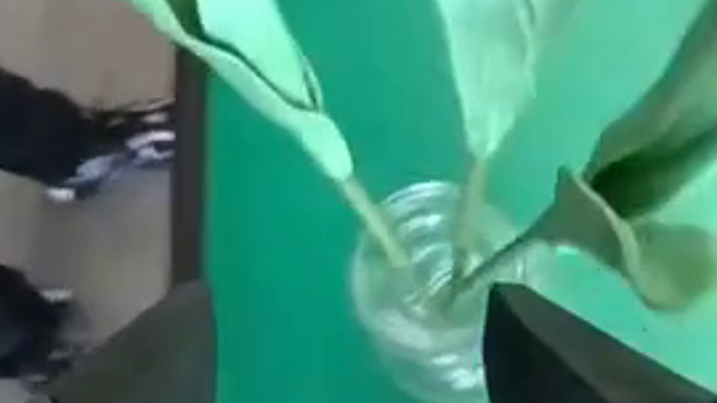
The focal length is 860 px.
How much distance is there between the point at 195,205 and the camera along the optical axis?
418 millimetres

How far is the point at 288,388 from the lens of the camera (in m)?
0.388

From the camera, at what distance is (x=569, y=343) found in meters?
0.089

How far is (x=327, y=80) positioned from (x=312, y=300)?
0.351ft

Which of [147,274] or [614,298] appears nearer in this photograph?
[614,298]

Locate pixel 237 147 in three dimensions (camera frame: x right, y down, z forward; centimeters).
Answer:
(-6.1, -2.7, 42.2)

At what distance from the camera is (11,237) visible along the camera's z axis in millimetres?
1337

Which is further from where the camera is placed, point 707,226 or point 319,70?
point 319,70

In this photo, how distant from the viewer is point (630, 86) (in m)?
0.389

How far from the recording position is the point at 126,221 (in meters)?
1.296

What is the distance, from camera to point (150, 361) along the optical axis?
0.258 ft

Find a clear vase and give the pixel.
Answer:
(434, 319)

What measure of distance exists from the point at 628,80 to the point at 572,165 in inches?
1.79

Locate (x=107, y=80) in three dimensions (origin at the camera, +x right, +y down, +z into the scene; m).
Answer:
(-0.430, -0.206, 1.430)

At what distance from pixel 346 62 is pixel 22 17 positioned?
4.174 feet

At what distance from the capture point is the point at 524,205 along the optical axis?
386 millimetres

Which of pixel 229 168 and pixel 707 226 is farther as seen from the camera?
pixel 229 168

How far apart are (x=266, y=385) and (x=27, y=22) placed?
51.42 inches
